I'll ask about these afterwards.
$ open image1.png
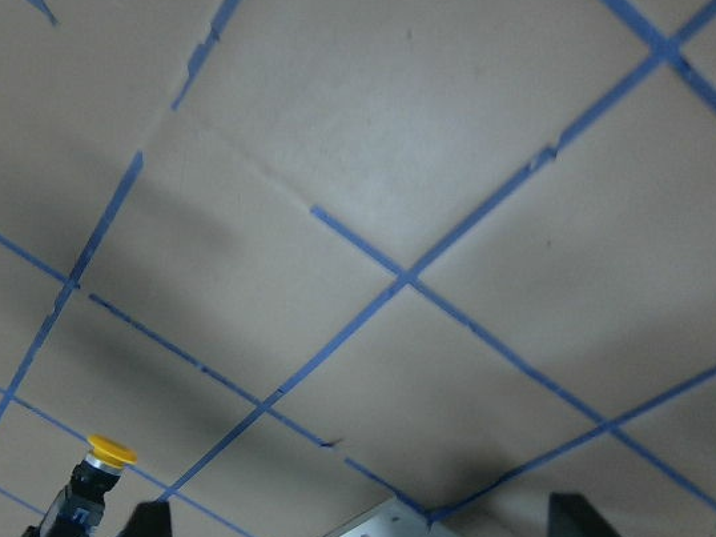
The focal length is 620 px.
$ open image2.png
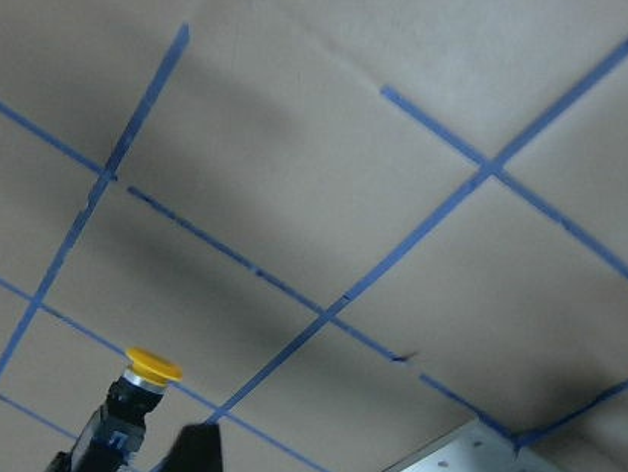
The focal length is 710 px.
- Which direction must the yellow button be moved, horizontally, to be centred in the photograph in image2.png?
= right
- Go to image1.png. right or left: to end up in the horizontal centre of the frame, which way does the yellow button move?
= right
